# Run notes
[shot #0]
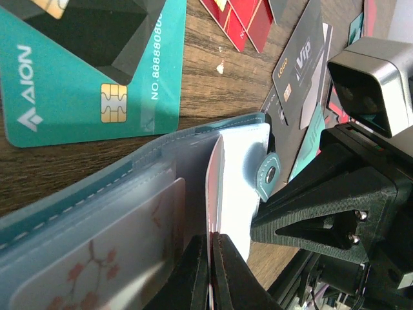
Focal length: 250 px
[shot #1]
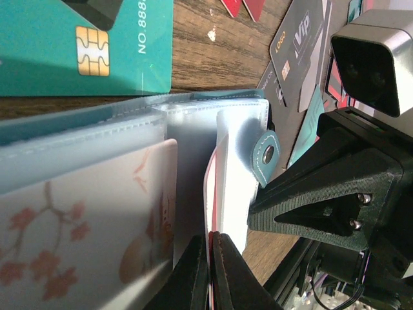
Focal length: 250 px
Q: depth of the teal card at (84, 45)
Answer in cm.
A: 6.0 cm
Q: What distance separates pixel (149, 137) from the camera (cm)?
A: 7.2 cm
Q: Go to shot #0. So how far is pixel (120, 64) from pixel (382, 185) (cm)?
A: 13.7 cm
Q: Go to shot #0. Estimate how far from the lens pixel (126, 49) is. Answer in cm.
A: 7.3 cm
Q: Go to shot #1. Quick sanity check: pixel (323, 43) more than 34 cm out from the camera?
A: no
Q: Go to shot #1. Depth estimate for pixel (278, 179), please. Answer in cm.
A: 14.8 cm
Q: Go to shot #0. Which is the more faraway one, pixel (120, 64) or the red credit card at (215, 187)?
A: the red credit card at (215, 187)
